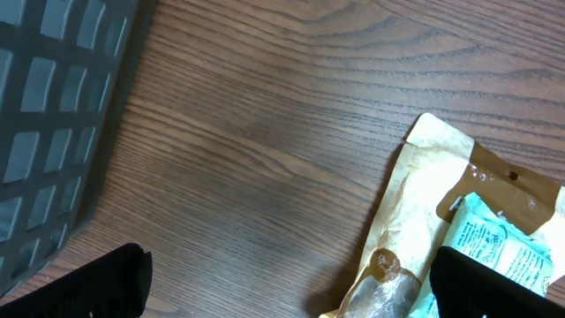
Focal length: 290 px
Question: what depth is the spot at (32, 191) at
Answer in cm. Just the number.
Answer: 15.6

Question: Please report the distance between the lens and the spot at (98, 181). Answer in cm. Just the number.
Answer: 24.3

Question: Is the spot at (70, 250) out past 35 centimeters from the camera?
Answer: No.

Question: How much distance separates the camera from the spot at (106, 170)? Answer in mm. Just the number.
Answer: 248

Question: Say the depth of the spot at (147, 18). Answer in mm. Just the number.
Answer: 223

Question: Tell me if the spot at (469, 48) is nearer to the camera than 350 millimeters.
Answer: Yes.

